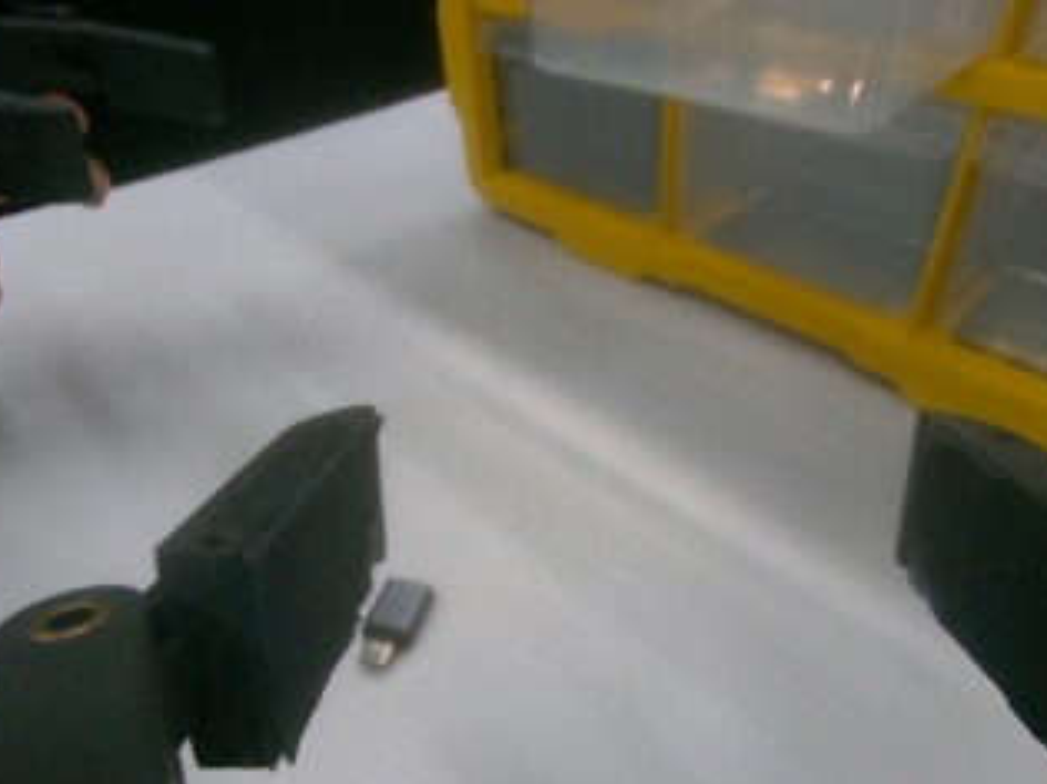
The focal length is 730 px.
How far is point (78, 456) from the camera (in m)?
0.270
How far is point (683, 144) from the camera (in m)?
0.312
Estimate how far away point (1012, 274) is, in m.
0.243
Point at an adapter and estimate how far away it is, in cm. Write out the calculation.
Pixel: (397, 619)
Edges: (372, 664), (413, 581)
Size in the image = √((413 − 372)² + (664 − 581)²) = 93 px
True size ≈ 2.5 cm
Distance from the camera = focal length × true size ÷ size in the image = 730 × 2.5 ÷ 93 = 19.6 cm
